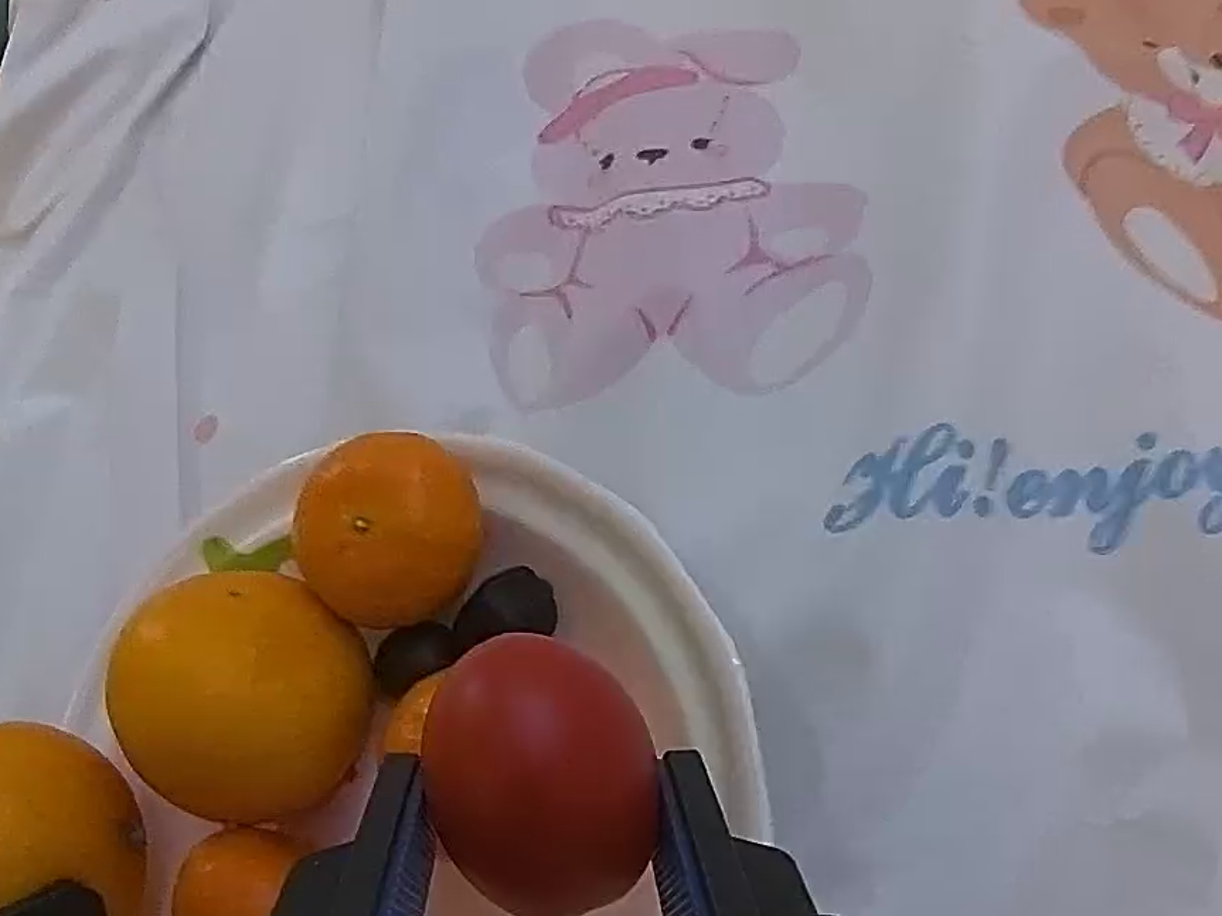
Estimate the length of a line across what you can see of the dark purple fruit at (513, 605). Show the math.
Real size ≈ 2.3 cm
Endpoints: (455, 618), (556, 596)
Size in the image = sqrt((556 - 455)^2 + (618 - 596)^2) = 103 px
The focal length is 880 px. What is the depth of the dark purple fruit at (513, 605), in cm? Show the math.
Distance = focal length * real size / size in the image = 880 * 2.3 / 103 = 19.7 cm
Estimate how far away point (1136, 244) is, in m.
0.161
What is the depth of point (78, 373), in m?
0.283
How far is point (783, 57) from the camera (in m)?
0.225
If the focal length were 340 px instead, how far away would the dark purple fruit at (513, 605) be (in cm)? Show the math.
Distance = focal length * real size / size in the image = 340 * 2.3 / 103 = 7.6 cm
